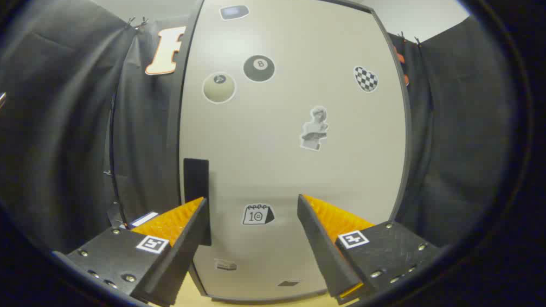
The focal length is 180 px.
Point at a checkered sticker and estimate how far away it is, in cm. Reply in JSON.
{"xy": [366, 78], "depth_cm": 18.3}
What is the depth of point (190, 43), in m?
0.190
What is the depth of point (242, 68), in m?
0.187
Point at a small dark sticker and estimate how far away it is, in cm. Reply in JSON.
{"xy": [234, 12], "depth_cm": 19.4}
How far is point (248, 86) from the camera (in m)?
0.185
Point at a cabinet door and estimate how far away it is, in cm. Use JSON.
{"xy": [292, 143], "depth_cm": 17.9}
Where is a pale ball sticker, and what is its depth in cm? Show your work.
Location: (219, 88)
Endpoints: (203, 88), (235, 88)
Span in the image = 235 - 203 = 32 px
Real span ≈ 3.5 cm
Depth = focal length * real span / span in the image = 180 * 3.5 / 32 = 19.7 cm
